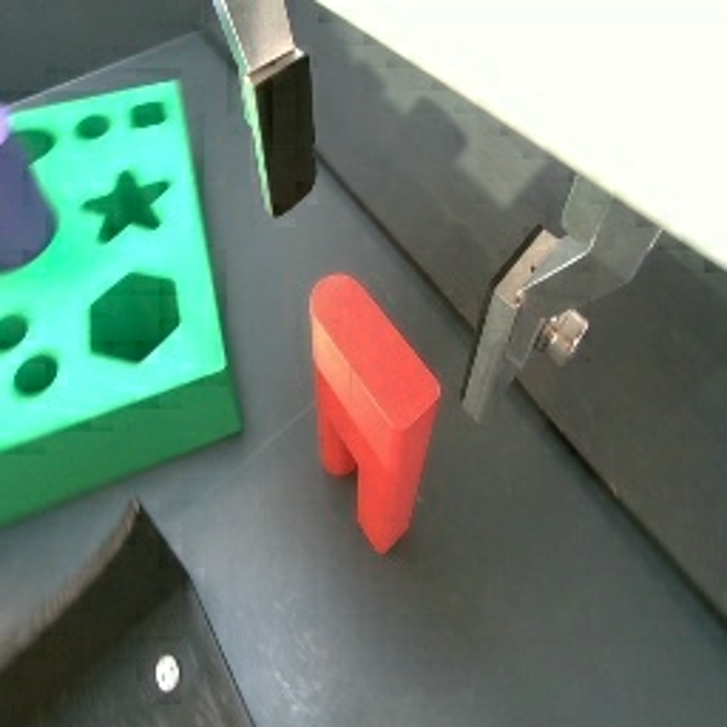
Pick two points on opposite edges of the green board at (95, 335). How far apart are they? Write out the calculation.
Real size ≈ 23.3 cm
Edges: (54, 106), (121, 474)
Size in the image = √((121 - 54)² + (474 - 106)²) = 374 px
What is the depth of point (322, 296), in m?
0.186
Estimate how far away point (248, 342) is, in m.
0.301
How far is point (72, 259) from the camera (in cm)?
26.3
